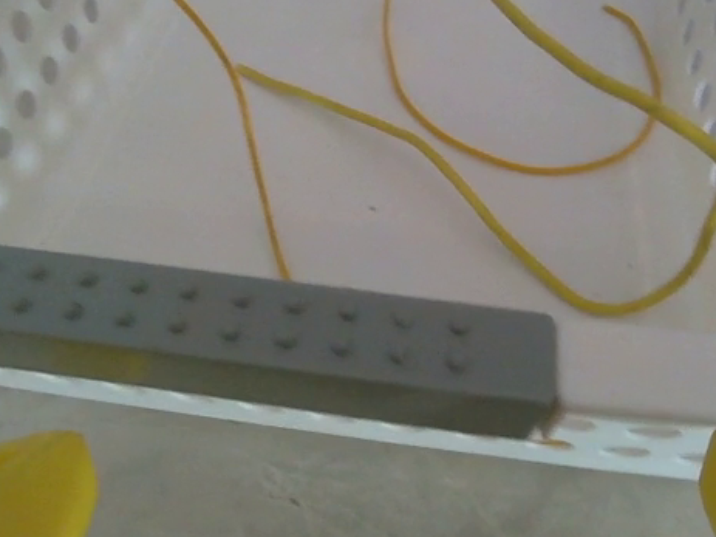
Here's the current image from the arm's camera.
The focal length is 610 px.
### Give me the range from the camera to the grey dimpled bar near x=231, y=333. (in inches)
2.7 in.

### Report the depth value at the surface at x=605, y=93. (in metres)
0.196 m.

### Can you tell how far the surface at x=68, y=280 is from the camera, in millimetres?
73 mm.

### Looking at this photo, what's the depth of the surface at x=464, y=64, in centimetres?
20.6 cm.

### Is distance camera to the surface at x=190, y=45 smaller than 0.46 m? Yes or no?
Yes.

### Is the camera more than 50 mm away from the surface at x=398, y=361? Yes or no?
Yes.

